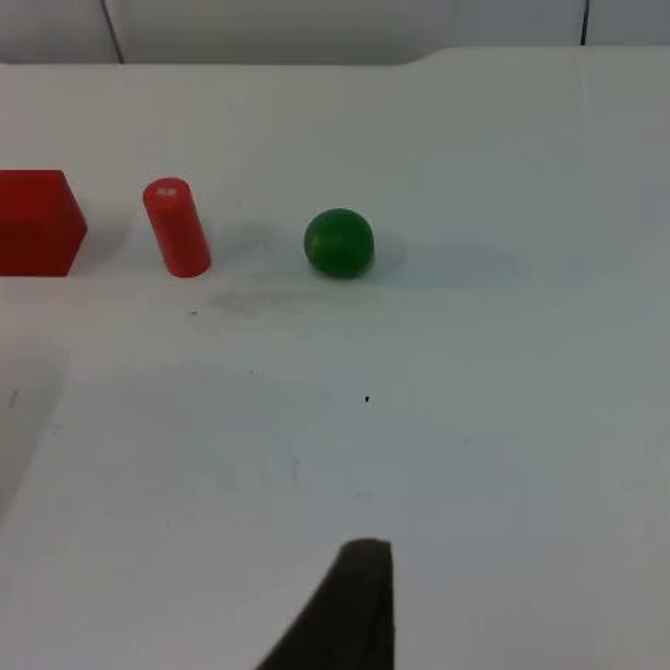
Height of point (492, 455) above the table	0.0 cm
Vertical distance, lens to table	38.9 cm
